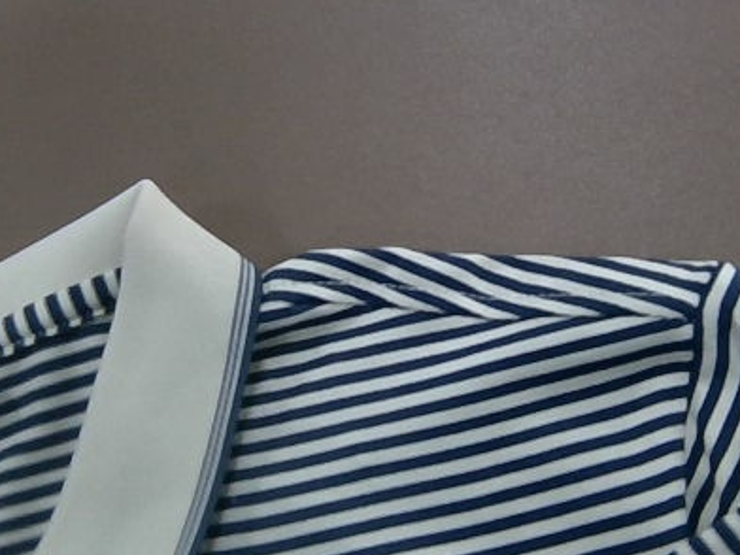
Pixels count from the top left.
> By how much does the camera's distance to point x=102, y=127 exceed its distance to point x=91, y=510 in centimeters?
4.4 centimeters, approximately.
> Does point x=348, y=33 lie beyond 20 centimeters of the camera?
Yes.
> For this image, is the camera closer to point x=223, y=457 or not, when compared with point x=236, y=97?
Yes.
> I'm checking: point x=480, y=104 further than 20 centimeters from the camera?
Yes.
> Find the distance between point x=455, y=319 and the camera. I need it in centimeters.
It's roughly 22.8 centimeters from the lens.
